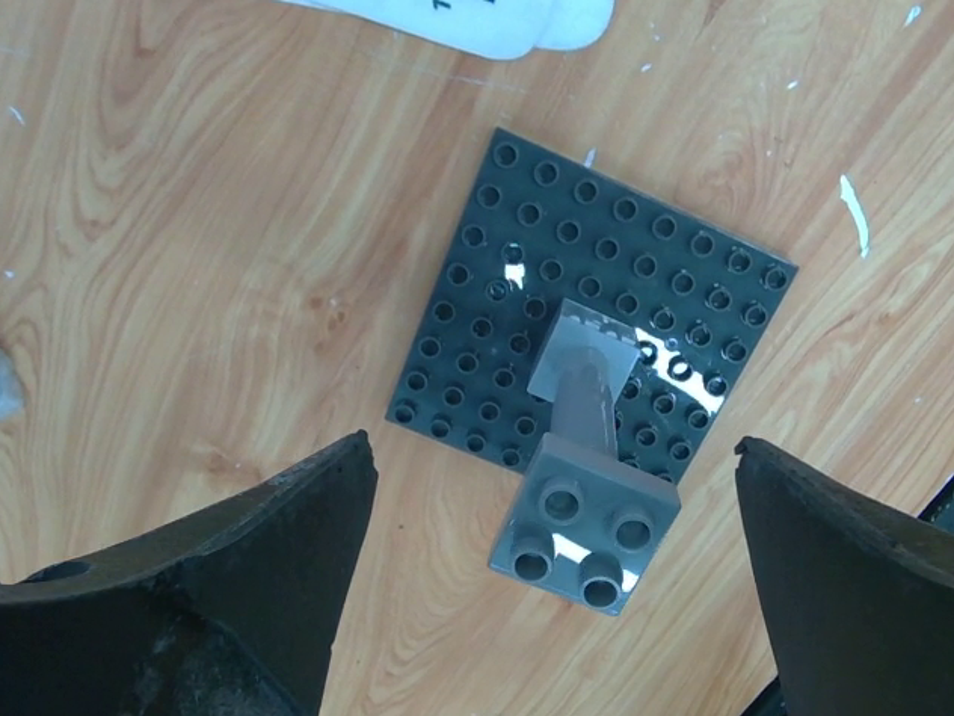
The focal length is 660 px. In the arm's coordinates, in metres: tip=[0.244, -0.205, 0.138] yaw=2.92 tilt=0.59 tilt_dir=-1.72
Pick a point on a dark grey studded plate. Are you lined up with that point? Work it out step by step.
Dark grey studded plate: at (560, 237)
Going straight down, the gripper lands at: (554, 445)
Gap right in the picture ≈ -0.005 m
Gap up in the picture ≈ 0.036 m
Picture right, in the arm's axes = (cos(yaw), sin(yaw)) = (cos(2.92), sin(2.92)) = (-0.976, 0.220)
Picture up, in the arm's axes = (-sin(yaw), cos(yaw)) = (-0.220, -0.976)
Move = gap right · picture right + gap up · picture up = -0.005 · (-0.976, 0.220) + 0.036 · (-0.220, -0.976) = (-0.003, -0.036) m
Goal = tip + move = (0.244, -0.205) + (-0.003, -0.036) = (0.241, -0.241) m
Length of the move = √((-0.003)² + (-0.036)²) = 0.036 m
Lined up (within 0.02 m)? 0.036 ≥ 0.02, so no
